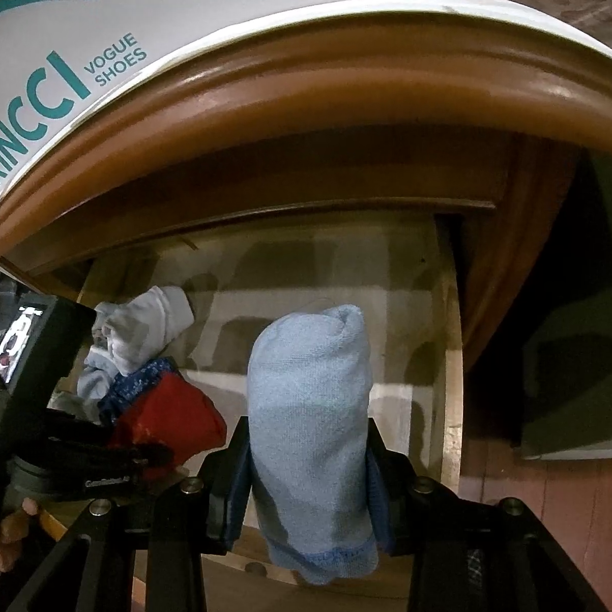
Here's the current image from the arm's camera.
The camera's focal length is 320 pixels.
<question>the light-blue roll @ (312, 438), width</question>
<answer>3.6 centimeters</answer>
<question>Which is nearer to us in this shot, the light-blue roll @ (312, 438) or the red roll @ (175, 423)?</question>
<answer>the light-blue roll</answer>
